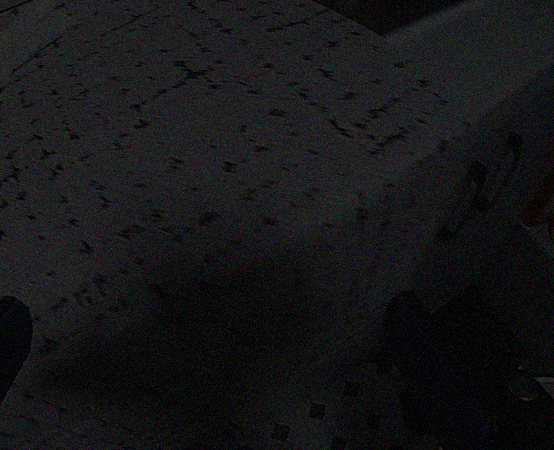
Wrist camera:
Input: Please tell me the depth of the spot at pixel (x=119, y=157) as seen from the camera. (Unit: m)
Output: 0.247
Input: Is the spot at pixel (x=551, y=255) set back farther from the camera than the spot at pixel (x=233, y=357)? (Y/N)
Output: Y
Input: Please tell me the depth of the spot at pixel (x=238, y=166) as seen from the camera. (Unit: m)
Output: 0.240
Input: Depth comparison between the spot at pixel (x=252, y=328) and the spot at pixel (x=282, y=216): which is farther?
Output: spot at pixel (x=252, y=328)
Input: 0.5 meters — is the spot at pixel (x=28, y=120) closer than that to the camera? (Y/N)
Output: Y
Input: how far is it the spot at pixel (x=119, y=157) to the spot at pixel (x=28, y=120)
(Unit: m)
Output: 0.088
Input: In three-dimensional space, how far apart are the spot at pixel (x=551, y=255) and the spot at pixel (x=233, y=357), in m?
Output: 0.771
